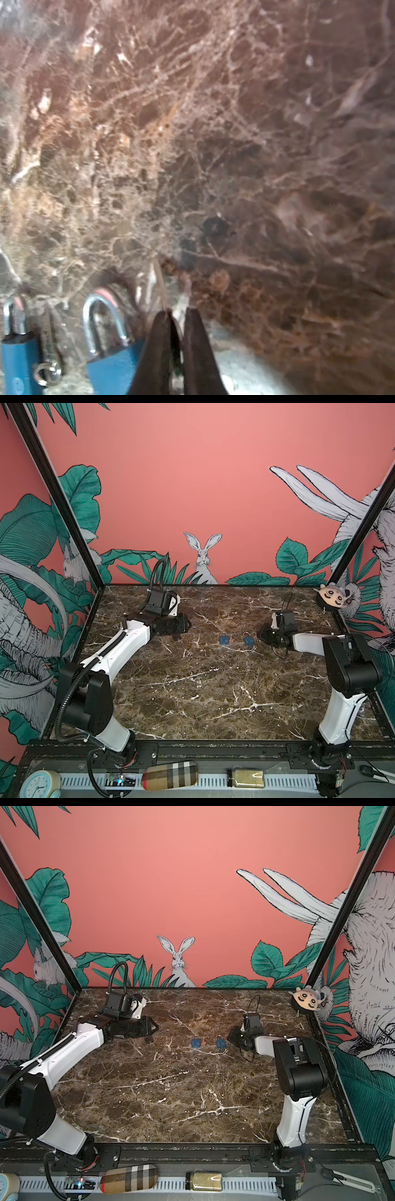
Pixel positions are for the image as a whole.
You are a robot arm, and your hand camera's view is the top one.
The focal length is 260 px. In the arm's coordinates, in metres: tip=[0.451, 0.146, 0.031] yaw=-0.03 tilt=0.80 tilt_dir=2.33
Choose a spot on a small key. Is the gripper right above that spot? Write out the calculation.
Small key: pixel (49, 360)
Going straight down, the gripper lands at: (192, 310)
Gap right in the image ≈ -0.111 m
Gap up in the image ≈ -0.056 m
Image right, in the arm's axes = (cos(yaw), sin(yaw)) = (cos(-0.03), sin(-0.03)) = (1.000, -0.030)
Image up, in the arm's axes = (-sin(yaw), cos(yaw)) = (0.030, 1.000)
Move = gap right × image right + gap up × image up = -0.111 × (1.000, -0.030) + (-0.056) × (0.030, 1.000) = (-0.113, -0.053) m
Goal = tip + move = (0.451, 0.146) + (-0.113, -0.053) = (0.338, 0.093) m
Length of the move = √((-0.113)² + (-0.053)²) = 0.125 m
Lined up (within 0.02 m)? 0.125 ≥ 0.02, so no
